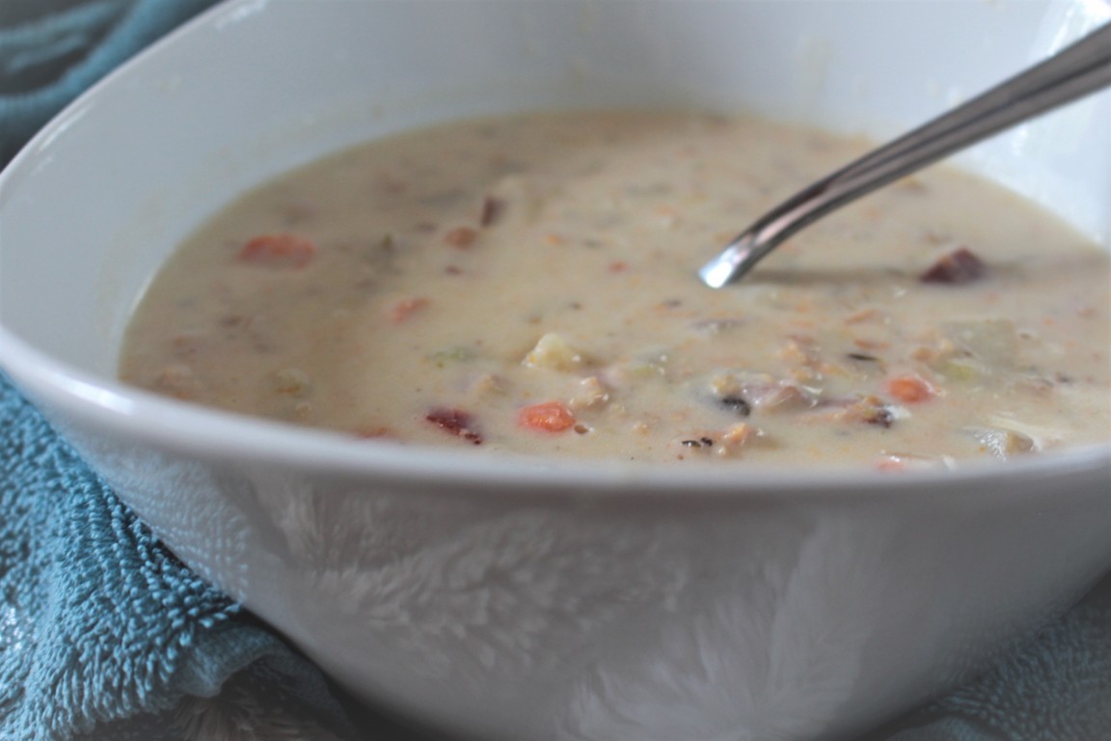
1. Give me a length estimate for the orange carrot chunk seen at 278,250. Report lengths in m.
0.014 m
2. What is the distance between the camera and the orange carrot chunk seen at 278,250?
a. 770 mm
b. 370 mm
b
